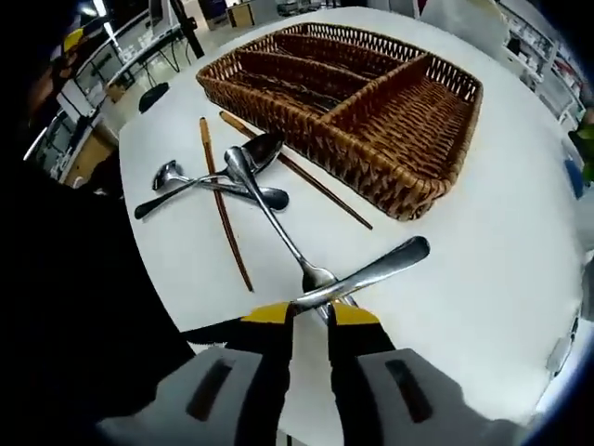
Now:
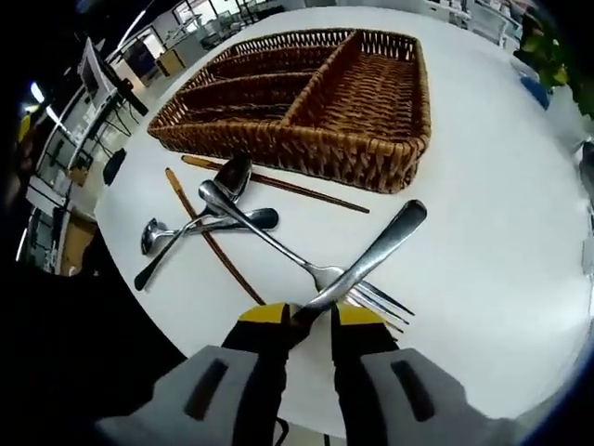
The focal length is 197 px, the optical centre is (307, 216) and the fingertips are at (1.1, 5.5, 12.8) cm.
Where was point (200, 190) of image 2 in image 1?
[226, 152]
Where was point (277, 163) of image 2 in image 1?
[306, 152]
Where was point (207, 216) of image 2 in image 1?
[224, 177]
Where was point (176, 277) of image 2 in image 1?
[176, 221]
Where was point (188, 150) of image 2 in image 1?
[228, 108]
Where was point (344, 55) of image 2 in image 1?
[407, 73]
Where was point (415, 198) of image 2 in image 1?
[422, 235]
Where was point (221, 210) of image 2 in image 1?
[239, 177]
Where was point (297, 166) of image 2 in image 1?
[322, 162]
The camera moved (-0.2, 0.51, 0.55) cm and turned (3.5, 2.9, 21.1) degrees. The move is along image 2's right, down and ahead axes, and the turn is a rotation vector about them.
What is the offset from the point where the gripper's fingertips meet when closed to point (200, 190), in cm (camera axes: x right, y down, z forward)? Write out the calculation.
In image 1: (226, 152)
Lens distortion: too large to triangulate
Depth by eye ≈ 16.1 cm
Right of the camera ≈ -10.0 cm
Down from the camera ≈ -2.5 cm
From the fingertips = (right, down, depth) - fingertips = (-10.0, -2.5, 16.1) - (1.1, 5.5, 12.8) = (-11.1, -8.0, 3.3) cm
Would the fingertips close on that exact spot? no
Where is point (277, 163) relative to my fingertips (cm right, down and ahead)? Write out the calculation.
In image 1: (306, 152)
Lens distortion: small
With the camera's turn undone = (306, 152) rotated by (-3.5, -2.9, -21.1) degrees = (276, 171)
Shift in y = 171 - 163 = 8 px, too small to triangulate
Depth by eye ≈ 16.6 cm
Right of the camera ≈ -2.6 cm
Down from the camera ≈ -4.6 cm
From the fingertips = (right, down, depth) - fingertips = (-2.6, -4.6, 16.6) - (1.1, 5.5, 12.8) = (-3.7, -10.1, 3.8) cm
Would the fingertips close on that exact spot? no
